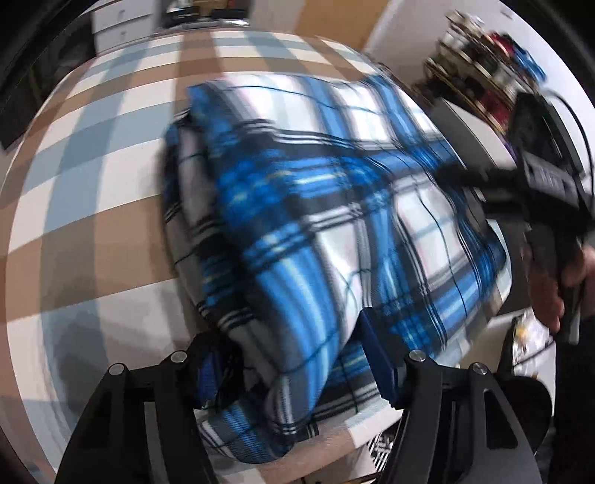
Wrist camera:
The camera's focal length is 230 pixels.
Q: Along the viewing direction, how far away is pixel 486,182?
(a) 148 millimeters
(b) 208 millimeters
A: (a) 148 millimeters
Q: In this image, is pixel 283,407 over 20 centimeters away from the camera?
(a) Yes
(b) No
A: (b) No
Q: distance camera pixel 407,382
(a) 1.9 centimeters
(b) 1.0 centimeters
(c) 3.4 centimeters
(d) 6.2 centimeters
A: (d) 6.2 centimeters
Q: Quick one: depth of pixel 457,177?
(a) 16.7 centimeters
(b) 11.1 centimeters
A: (a) 16.7 centimeters
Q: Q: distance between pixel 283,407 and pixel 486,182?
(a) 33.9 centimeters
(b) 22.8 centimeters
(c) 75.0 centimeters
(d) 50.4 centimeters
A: (b) 22.8 centimeters
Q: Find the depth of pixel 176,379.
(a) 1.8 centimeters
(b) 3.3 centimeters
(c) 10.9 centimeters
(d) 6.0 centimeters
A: (d) 6.0 centimeters
